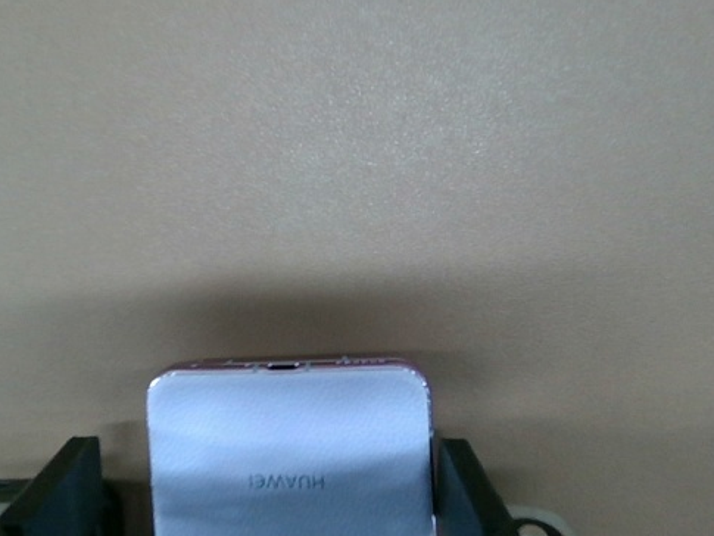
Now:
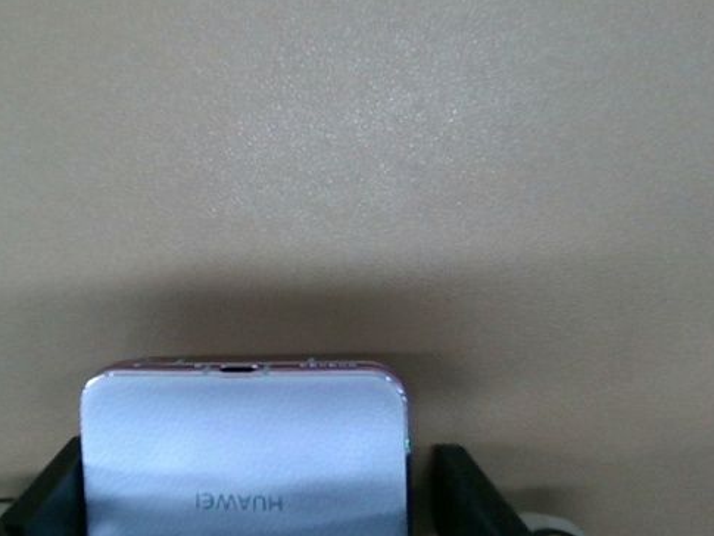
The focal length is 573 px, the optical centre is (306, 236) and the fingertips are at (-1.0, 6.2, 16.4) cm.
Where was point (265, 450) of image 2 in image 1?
[308, 436]
